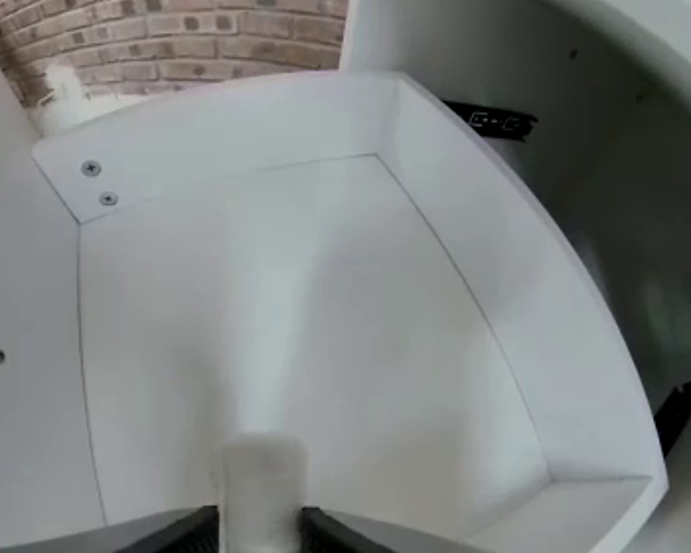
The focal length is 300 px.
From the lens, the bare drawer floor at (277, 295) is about 20.2 cm away.
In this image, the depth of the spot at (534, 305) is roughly 18.5 cm.
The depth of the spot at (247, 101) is 21.5 cm.
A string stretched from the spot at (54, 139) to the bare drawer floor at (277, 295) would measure 20.3 cm.
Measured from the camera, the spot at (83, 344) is 15.4 cm away.
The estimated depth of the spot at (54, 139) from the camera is 15.2 cm.
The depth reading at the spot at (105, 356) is 15.4 cm.
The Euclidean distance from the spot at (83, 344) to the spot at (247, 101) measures 21.8 cm.
